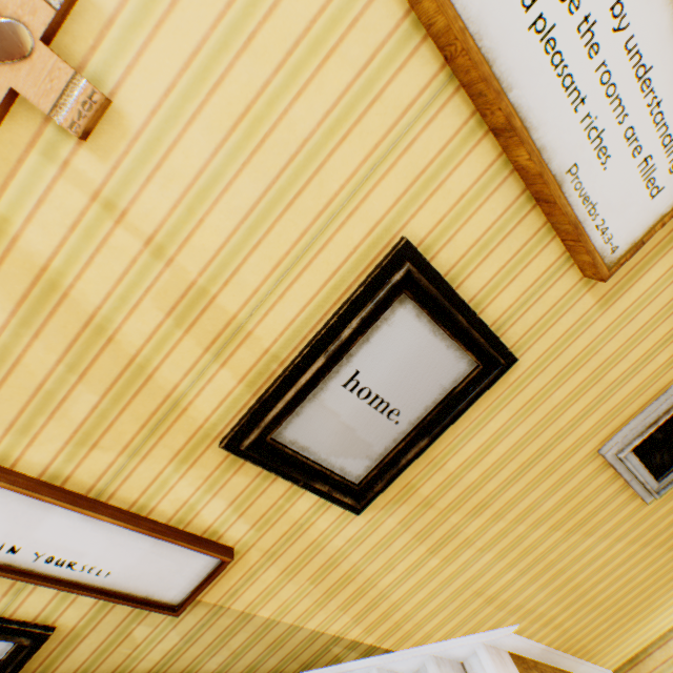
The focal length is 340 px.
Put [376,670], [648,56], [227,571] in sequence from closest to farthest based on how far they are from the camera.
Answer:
[648,56], [227,571], [376,670]

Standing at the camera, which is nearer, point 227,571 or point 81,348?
point 81,348

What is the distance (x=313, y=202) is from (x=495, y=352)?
0.93 m

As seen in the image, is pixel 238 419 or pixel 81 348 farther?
pixel 238 419

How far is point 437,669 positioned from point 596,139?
3.09m

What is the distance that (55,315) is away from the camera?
992mm

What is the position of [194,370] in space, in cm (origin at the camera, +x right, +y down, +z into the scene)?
(-49, 12, 115)

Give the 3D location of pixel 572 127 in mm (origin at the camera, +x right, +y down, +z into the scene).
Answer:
(719, -636, 1025)

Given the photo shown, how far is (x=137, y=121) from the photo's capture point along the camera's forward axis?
86 cm

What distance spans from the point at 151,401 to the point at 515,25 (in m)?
1.55

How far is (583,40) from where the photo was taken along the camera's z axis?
3.07ft

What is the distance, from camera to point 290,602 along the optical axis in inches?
69.6

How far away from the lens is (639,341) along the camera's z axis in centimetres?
159

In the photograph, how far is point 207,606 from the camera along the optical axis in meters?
1.63

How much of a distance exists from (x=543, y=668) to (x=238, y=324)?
3796mm

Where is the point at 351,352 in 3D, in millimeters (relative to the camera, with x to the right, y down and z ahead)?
(56, 60, 1243)

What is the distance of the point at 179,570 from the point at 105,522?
409 mm

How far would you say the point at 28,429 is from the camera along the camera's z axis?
1.10 m

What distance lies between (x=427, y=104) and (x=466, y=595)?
2.67 meters

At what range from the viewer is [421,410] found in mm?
1430

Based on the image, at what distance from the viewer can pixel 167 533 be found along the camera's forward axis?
1350 millimetres

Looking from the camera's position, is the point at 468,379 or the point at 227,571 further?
the point at 227,571

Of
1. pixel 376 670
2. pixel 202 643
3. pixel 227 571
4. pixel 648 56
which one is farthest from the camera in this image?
pixel 376 670
